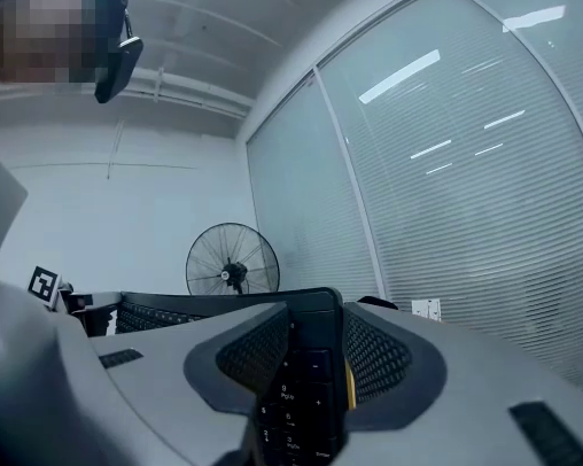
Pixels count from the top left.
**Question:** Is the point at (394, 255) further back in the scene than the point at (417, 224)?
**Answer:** Yes

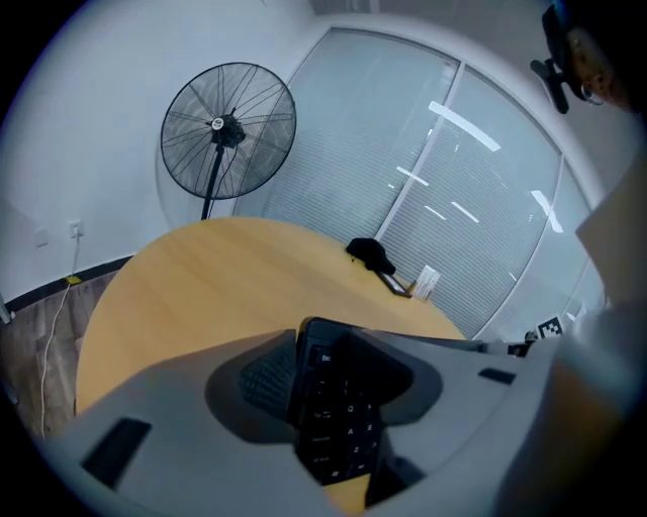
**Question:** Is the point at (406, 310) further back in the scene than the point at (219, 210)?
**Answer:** No

